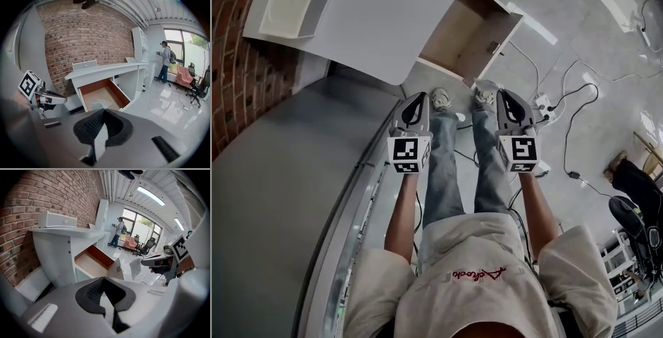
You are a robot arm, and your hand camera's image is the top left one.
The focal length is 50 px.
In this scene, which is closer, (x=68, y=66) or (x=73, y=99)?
(x=68, y=66)

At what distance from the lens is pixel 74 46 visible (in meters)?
0.564

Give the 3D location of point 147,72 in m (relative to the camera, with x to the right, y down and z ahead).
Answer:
(1.236, -0.381, 1.190)

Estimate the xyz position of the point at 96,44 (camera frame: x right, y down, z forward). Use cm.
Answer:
(-16.4, -71.6, 72.5)

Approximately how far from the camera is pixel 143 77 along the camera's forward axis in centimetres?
88.7

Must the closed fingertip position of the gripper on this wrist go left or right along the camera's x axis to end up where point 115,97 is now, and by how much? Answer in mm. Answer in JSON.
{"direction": "right", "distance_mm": 95}

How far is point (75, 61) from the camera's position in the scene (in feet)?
2.142

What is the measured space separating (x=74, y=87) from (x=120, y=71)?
763 millimetres

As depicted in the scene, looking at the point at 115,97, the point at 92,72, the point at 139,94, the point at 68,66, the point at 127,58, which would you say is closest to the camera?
the point at 92,72

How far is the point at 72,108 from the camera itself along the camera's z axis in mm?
849

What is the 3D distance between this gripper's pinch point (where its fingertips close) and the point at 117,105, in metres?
0.334

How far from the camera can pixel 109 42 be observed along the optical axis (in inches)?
32.97

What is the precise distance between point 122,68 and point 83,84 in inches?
15.00

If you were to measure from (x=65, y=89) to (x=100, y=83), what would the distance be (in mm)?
653

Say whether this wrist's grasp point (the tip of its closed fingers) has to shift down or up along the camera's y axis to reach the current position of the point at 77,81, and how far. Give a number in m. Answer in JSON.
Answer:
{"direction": "up", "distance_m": 0.078}

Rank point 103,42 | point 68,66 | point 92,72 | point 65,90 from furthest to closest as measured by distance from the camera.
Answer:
point 103,42
point 65,90
point 68,66
point 92,72

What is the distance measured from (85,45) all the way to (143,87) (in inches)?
64.71

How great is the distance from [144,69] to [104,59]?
2.688 feet

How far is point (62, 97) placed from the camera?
161 mm

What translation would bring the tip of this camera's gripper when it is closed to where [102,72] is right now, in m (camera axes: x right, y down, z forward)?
(-0.013, -0.149, 0.256)

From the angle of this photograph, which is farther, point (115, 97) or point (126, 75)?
point (126, 75)

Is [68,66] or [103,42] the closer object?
[68,66]

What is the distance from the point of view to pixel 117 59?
3.544 ft

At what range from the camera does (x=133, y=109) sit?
779 mm

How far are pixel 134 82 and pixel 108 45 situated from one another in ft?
2.930

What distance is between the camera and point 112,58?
39.47 inches

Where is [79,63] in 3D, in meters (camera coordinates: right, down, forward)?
(-0.243, -0.197, 0.404)
